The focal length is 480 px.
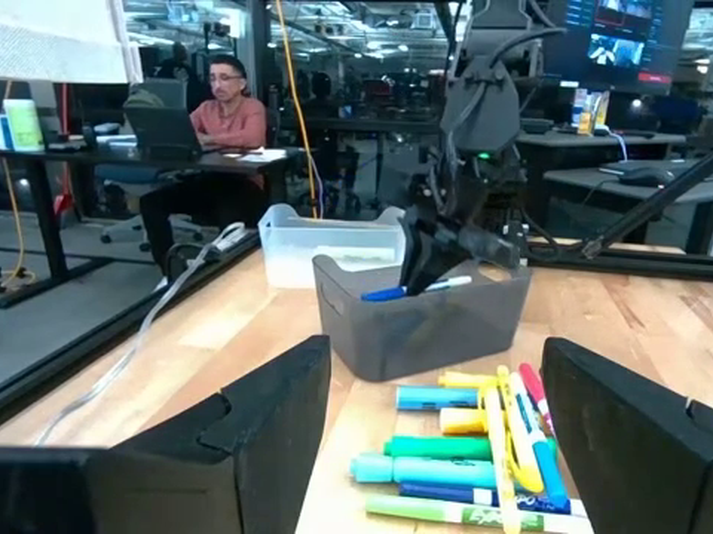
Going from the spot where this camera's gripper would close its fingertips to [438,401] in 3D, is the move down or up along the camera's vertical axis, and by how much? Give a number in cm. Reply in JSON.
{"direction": "down", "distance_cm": 8.8}

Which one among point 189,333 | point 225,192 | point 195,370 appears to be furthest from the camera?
point 225,192

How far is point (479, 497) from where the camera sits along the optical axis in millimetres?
287

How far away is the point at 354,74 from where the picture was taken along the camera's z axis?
380.1cm

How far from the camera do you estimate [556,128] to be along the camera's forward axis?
1435 mm

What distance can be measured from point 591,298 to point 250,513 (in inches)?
25.22

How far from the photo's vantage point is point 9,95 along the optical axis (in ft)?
7.964

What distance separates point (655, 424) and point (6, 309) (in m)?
3.069

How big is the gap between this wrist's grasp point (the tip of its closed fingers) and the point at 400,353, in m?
0.319

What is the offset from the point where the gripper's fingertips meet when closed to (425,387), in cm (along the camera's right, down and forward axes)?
(3.9, 8.0, 28.6)

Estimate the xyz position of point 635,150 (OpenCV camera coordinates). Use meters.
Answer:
(0.820, -0.344, 1.355)

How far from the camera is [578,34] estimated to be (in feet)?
4.325

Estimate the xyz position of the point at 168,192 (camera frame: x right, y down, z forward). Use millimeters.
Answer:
(-977, -391, 2598)

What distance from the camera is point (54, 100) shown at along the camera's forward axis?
11.752 ft

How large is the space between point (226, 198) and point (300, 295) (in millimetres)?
2160

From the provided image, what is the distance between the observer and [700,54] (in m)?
3.387

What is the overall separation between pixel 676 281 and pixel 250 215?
2.278 meters

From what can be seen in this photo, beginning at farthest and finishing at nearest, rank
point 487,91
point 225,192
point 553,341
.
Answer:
point 225,192, point 487,91, point 553,341

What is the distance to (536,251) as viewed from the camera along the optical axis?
74.6 cm

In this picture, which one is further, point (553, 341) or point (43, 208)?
point (43, 208)

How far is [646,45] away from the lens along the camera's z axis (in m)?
1.457

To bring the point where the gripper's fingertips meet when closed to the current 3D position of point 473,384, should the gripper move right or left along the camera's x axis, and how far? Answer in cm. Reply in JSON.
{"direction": "right", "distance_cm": 8.0}

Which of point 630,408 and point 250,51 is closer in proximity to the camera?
point 630,408

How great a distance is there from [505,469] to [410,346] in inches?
5.84

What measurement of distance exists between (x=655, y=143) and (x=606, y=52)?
0.312m

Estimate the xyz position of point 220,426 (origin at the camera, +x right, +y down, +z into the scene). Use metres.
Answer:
(-0.018, 0.021, 0.065)

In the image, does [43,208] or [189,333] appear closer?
[189,333]
